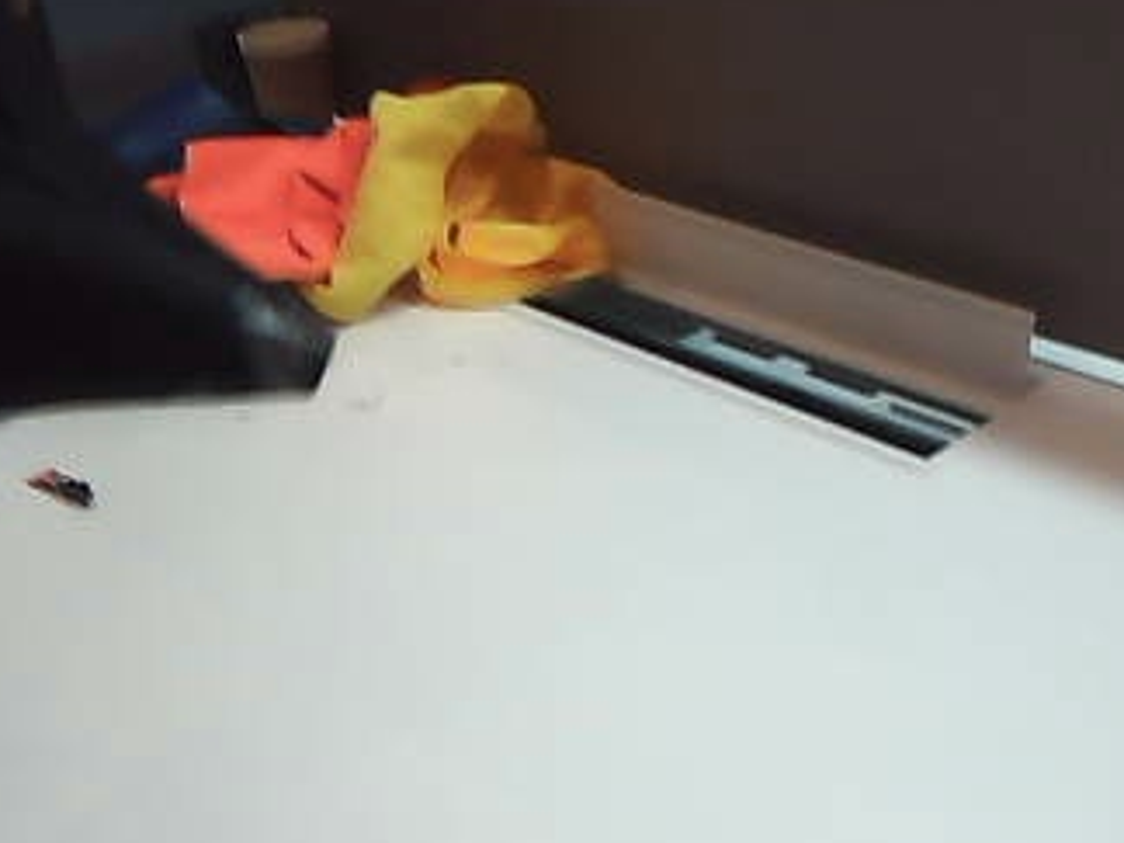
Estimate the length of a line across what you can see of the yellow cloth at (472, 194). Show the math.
Physical size: about 17.3 cm
Endpoints: (357, 206), (595, 182)
Size in the image = sqrt((595 - 357)^2 + (206 - 182)^2) = 239 px
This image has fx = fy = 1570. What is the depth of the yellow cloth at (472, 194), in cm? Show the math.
Depth = focal length * physical size / size in the image = 1570 * 17.3 / 239 = 113.6 cm
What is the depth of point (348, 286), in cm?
104.9
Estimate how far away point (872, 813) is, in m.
0.641
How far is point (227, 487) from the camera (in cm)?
89.4
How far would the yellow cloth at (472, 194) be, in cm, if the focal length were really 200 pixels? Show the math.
Depth = focal length * physical size / size in the image = 200 * 17.3 / 239 = 14.5 cm
